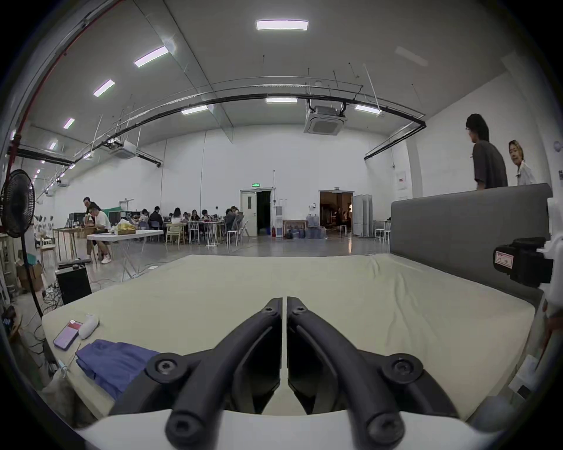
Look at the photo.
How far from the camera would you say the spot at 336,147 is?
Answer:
23 feet
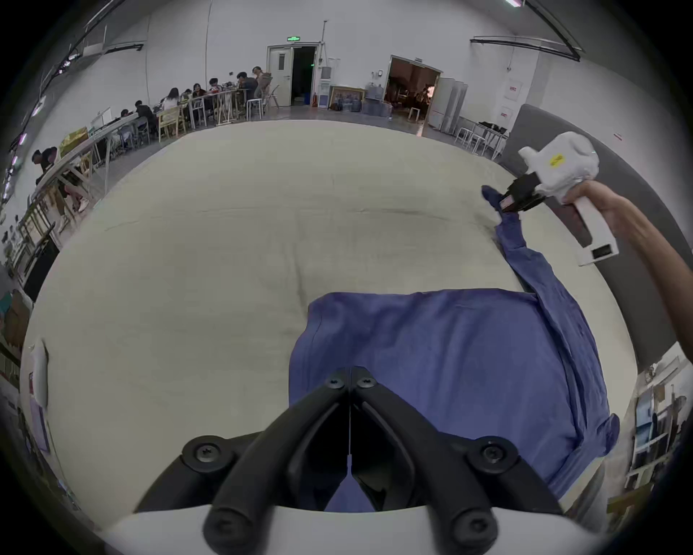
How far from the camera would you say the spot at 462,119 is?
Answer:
14 feet
